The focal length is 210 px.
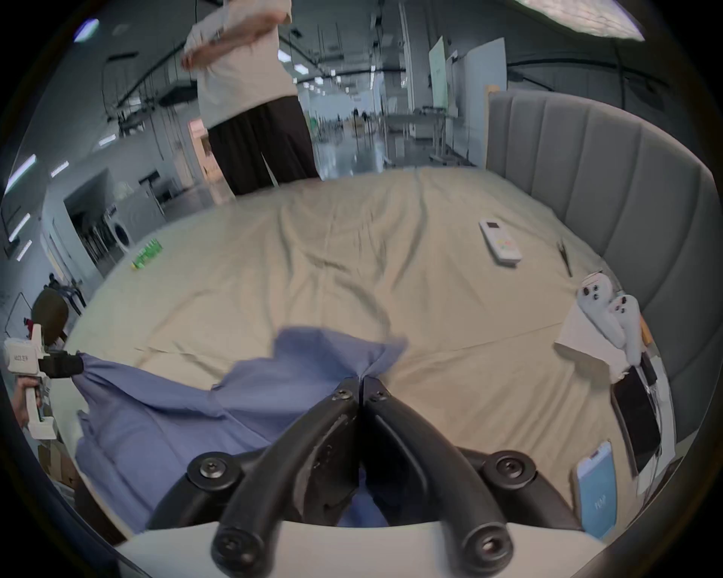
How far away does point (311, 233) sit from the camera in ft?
1.447

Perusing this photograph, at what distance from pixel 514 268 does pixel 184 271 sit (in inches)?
28.27

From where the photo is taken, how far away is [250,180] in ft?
2.415

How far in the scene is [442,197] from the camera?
510 mm

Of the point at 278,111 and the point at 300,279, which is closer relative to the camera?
the point at 300,279

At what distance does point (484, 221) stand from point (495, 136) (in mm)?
518

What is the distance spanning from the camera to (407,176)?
66.6 centimetres

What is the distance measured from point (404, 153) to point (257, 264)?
3.503m

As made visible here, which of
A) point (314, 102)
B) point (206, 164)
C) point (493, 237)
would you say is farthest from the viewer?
point (206, 164)

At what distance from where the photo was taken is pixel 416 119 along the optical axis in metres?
2.226

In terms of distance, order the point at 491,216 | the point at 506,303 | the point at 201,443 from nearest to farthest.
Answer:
the point at 201,443
the point at 506,303
the point at 491,216

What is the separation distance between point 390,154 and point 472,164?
130.2cm

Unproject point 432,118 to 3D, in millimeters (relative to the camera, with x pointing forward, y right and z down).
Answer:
(2243, 990, -2376)

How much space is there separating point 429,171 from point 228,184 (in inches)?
33.06

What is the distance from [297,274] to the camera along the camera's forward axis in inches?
13.64

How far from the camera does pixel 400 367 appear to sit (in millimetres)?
219

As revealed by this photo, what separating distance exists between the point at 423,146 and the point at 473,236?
4535 millimetres

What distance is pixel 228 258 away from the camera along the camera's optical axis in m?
0.421

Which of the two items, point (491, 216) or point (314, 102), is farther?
point (314, 102)

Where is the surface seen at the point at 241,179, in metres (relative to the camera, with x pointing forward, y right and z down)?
(0.714, -0.495, -0.452)

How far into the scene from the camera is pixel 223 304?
1.042 feet

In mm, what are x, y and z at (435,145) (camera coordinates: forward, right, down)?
(3609, 1529, -2985)

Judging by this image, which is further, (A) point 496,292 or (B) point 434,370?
(A) point 496,292
